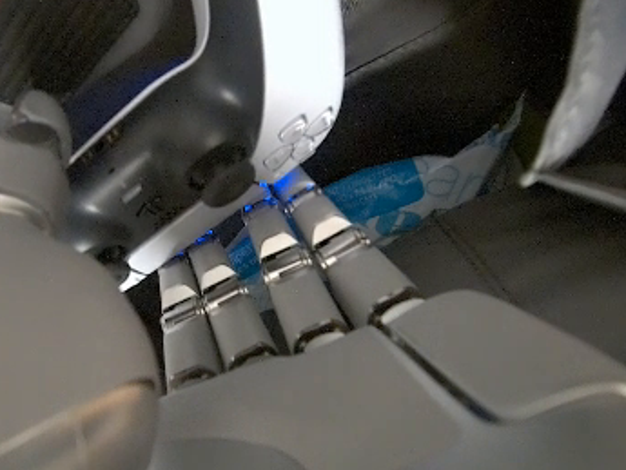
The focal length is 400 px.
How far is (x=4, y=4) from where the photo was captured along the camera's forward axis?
4.04 inches

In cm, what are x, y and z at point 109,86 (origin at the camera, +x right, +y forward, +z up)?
(-7.7, 14.3, 5.3)

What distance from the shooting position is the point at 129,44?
0.439 ft

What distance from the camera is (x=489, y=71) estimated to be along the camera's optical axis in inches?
8.05

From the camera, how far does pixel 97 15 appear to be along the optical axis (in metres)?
0.119

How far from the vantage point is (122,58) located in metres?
0.137

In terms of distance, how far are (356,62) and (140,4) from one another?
0.304ft

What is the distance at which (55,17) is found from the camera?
4.46 inches

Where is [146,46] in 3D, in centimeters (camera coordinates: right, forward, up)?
(-5.9, 13.7, 6.2)

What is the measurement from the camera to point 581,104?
4.25 inches

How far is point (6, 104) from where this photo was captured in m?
0.131

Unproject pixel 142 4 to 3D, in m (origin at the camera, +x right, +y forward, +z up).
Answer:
(-0.054, 0.123, 0.068)

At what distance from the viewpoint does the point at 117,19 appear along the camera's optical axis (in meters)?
0.123
